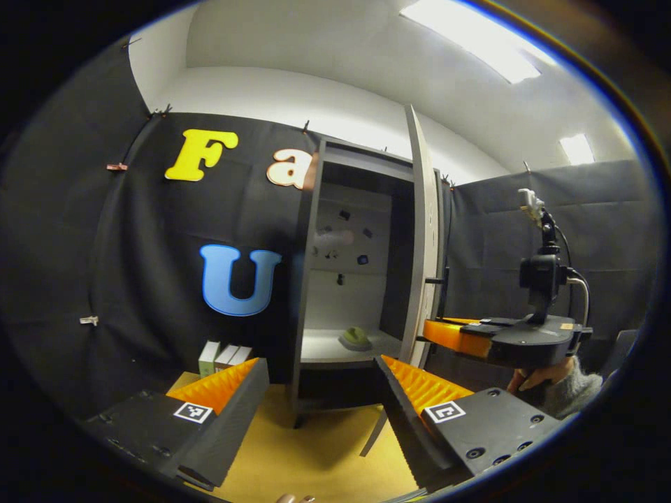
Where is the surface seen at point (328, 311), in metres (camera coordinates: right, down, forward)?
(-0.022, 0.249, 0.783)

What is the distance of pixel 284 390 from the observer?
70.2 cm

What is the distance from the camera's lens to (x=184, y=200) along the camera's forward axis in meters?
0.731

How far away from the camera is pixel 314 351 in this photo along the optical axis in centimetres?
52.6

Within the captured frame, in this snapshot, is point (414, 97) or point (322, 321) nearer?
point (322, 321)

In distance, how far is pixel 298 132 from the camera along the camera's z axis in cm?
102.1

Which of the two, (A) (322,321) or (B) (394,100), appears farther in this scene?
(B) (394,100)

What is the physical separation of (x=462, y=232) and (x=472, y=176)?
0.709m

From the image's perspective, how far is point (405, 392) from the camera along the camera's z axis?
92 millimetres

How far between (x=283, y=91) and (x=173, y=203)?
40.94 inches

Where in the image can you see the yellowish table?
(321, 447)

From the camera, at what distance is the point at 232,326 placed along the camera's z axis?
2.527 feet

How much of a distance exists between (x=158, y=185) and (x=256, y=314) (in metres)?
0.748

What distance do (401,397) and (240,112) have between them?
1.335 m

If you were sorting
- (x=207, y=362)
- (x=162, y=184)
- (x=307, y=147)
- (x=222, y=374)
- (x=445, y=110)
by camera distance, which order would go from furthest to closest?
(x=445, y=110)
(x=307, y=147)
(x=162, y=184)
(x=207, y=362)
(x=222, y=374)

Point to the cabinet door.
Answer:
[423,230]

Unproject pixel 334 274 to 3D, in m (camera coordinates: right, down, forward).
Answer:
(-0.003, 0.094, 0.807)

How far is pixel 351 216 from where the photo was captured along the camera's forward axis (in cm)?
86.1

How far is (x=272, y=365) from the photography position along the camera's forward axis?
0.814 meters
